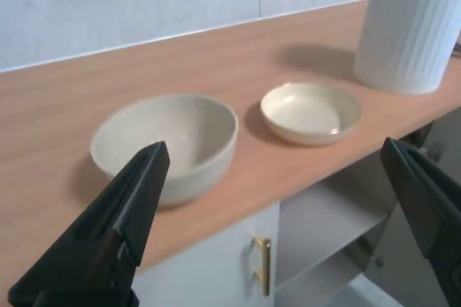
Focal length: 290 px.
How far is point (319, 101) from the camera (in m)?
0.468
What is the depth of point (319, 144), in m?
0.395
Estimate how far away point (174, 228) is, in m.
0.306
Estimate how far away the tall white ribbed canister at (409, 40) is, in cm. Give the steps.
Physical size ≈ 14.6 cm
Opposite edges: (362, 29), (451, 51)
Size in pixels = √((451 − 362)² + (51 − 29)²) = 92 px
Depth = focal length × physical size ÷ size in pixels = 290 × 14.6 ÷ 92 = 46.0 cm
